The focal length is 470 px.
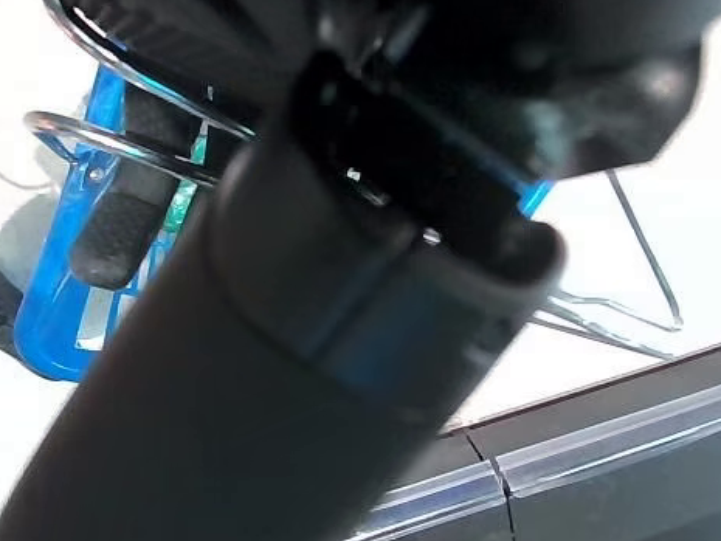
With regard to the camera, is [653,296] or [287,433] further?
[653,296]

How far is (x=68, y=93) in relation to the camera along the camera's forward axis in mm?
466

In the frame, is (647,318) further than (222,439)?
Yes

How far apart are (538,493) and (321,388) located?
606 mm

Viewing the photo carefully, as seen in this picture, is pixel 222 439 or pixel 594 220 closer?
pixel 222 439

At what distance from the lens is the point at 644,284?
66.1 cm

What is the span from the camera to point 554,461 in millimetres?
570

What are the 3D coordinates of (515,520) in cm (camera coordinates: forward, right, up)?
(56.3, 18.5, -29.9)

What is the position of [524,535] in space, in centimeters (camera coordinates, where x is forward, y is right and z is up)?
(57.2, 19.9, -32.3)

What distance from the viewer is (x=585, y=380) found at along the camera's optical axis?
0.683 m

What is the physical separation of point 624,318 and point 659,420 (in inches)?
5.61

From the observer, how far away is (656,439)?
1.886 feet

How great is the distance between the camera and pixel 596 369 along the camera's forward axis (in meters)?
0.681

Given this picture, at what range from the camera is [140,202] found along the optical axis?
0.108m

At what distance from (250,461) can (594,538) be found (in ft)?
2.303

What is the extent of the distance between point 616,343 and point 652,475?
0.174m

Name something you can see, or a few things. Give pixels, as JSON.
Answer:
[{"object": "wire handle", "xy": [134, 154]}]

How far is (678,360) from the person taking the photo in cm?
70.0
